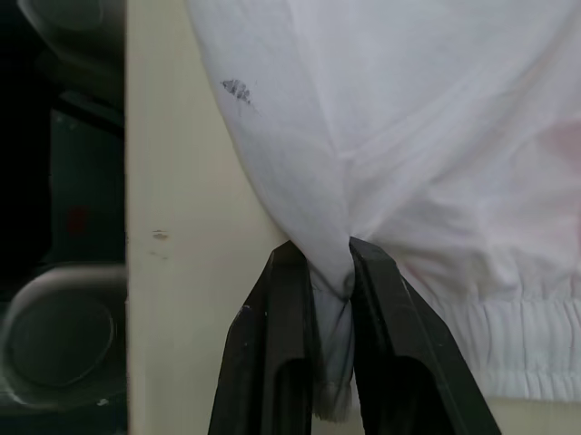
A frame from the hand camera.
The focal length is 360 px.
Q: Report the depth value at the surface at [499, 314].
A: About 9 centimeters
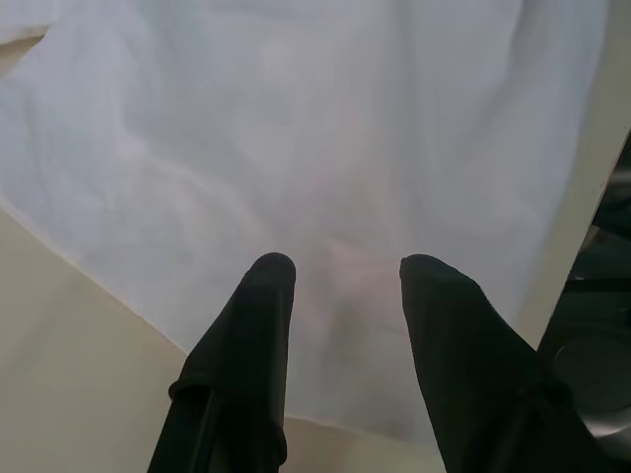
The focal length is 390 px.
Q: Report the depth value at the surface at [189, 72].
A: About 18 centimeters
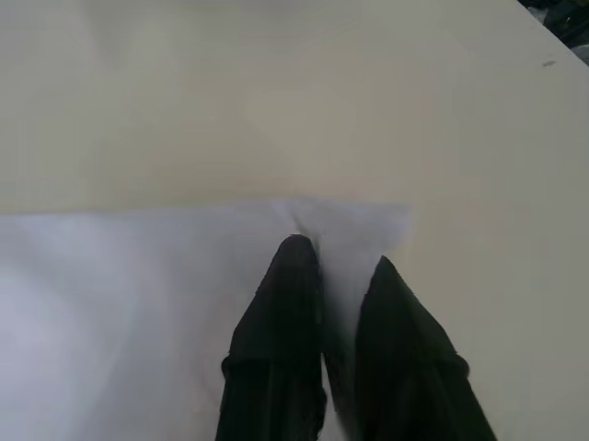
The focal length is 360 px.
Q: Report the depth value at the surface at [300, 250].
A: About 7 centimeters
